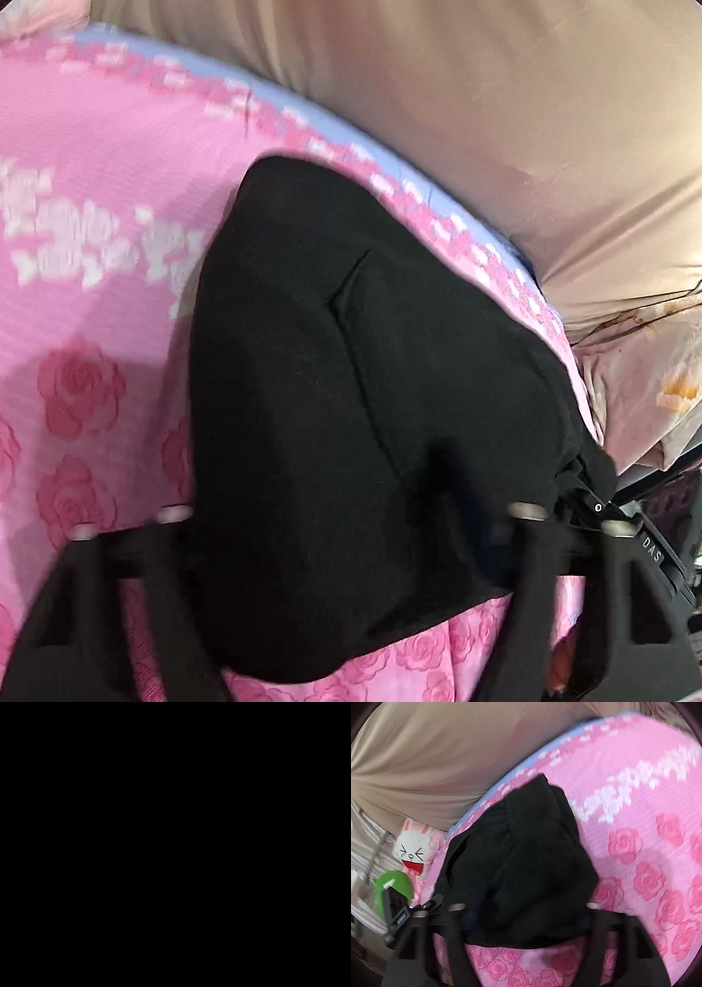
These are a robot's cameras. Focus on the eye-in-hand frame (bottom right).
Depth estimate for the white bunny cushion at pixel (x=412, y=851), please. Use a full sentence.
The white bunny cushion at pixel (x=412, y=851) lies at roughly 0.622 m from the camera.

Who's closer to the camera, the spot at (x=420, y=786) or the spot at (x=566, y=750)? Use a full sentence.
When the spot at (x=420, y=786) and the spot at (x=566, y=750) are compared by distance to the camera, the closer is the spot at (x=566, y=750).

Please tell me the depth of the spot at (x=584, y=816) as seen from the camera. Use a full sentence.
The spot at (x=584, y=816) sits 0.162 m from the camera.

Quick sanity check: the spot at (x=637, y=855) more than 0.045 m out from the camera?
yes

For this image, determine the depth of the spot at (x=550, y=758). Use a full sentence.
Relative to the camera, the spot at (x=550, y=758) sits at a depth of 0.328 m.

